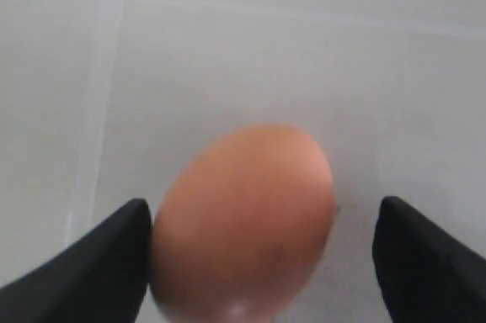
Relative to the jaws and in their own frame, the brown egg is 5 millimetres to the left, 14 millimetres up and 16 millimetres back.
